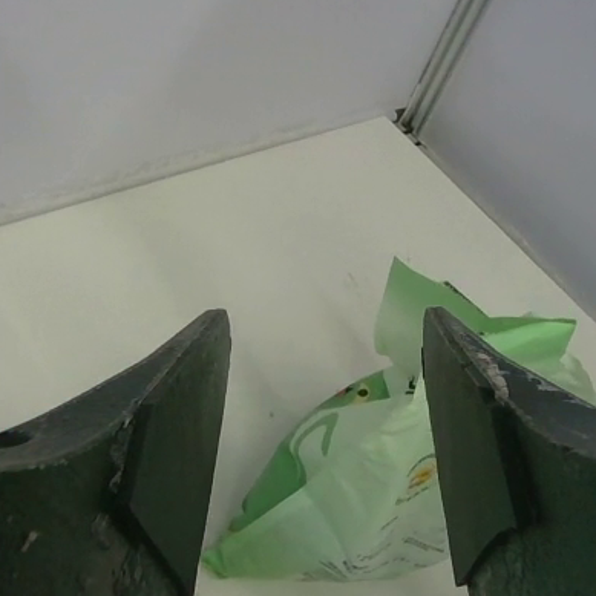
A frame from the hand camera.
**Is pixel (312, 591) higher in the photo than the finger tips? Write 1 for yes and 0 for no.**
0

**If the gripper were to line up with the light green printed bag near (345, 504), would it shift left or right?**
right

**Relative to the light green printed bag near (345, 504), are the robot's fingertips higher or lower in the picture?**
higher

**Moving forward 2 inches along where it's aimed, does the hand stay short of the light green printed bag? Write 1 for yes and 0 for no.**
0

